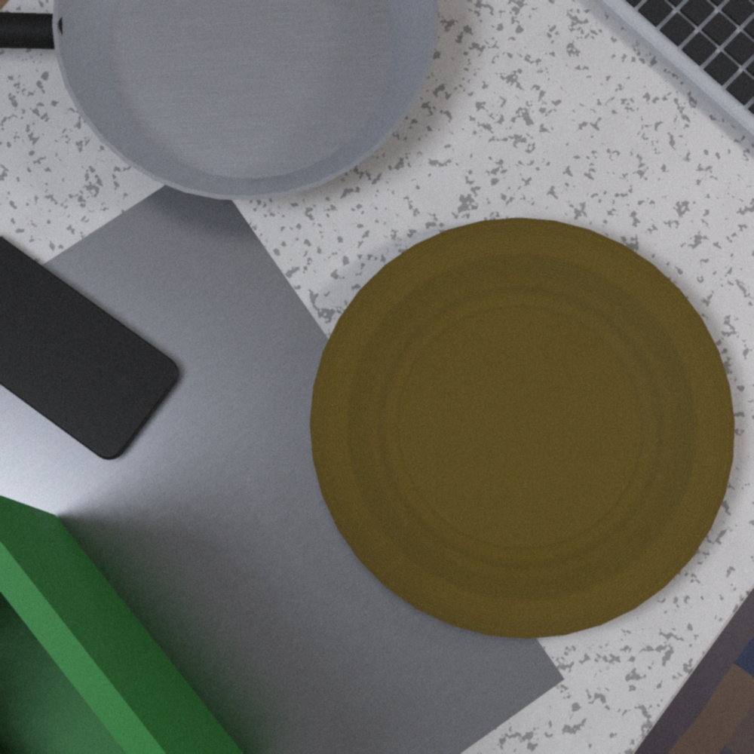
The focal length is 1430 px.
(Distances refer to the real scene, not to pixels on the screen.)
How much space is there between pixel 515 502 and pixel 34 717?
317mm

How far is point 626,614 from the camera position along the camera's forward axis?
2.859 feet

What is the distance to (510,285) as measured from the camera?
89.8cm

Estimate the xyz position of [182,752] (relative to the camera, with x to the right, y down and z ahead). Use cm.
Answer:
(-9.2, 17.8, 68.0)

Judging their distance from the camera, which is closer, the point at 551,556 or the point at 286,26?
the point at 551,556

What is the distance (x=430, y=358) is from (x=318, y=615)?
6.80 inches

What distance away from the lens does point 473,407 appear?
0.889m

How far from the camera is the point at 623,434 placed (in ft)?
2.907

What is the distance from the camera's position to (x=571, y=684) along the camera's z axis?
0.864 meters

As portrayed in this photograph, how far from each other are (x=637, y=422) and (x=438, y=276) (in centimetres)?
15.3

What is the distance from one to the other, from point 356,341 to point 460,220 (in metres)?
0.106

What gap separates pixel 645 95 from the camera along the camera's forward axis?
929mm

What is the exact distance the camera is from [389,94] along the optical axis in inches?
36.01

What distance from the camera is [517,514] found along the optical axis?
87.7cm

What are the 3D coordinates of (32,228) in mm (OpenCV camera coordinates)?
(-219, -95, 913)

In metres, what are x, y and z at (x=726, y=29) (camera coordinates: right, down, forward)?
(0.224, -0.223, 0.919)

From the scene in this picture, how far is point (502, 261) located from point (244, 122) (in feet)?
0.619

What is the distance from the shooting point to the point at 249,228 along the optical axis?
913mm

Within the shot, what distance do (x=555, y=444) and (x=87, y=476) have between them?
290mm
